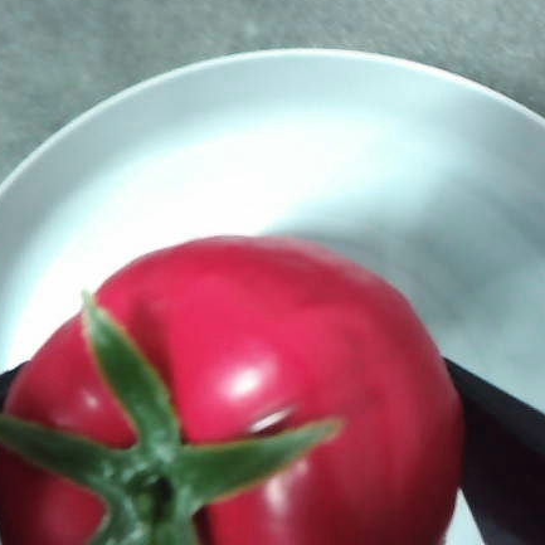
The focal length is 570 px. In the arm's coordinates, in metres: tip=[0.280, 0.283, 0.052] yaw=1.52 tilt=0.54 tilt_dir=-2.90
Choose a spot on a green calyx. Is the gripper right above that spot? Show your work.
Green calyx: at (151, 451)
Going straight down, the gripper lands at: (238, 377)
Offset right in the image ≈ -0.003 m
Offset up in the image ≈ -0.005 m
Image right, in the arm's axes = (cos(yaw), sin(yaw)) = (cos(1.52), sin(1.52)) = (0.051, 0.999)
Image up, in the arm's axes = (-sin(yaw), cos(yaw)) = (-0.999, 0.051)
Move = offset right * image right + offset up * image up = -0.003 * (0.051, 0.999) + (-0.005) * (-0.999, 0.051) = (0.005, -0.003) m
New position = tip + move = (0.280, 0.283) + (0.005, -0.003) = (0.285, 0.280) m
Distance to move = sqrt(0.005^2 + (-0.003)^2) = 0.006 m
Lined up (within 0.02 m)? 0.006 < 0.02, so yes
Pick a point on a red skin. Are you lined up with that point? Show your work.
Red skin: at (249, 382)
Going straight down, the gripper lands at: (238, 377)
Offset right in the image ≈ 0.010 m
Offset up in the image ≈ 0.004 m
Image right, in the arm's axes = (cos(yaw), sin(yaw)) = (cos(1.52), sin(1.52)) = (0.051, 0.999)
Image up, in the arm's axes = (-sin(yaw), cos(yaw)) = (-0.999, 0.051)
Move = offset right * image right + offset up * image up = 0.010 * (0.051, 0.999) + 0.004 * (-0.999, 0.051) = (-0.003, 0.010) m
New position = tip + move = (0.280, 0.283) + (-0.003, 0.010) = (0.277, 0.293) m
Distance to move = sqrt((-0.003)^2 + 0.010^2) = 0.010 m
Lined up (within 0.02 m)? 0.010 < 0.02, so yes
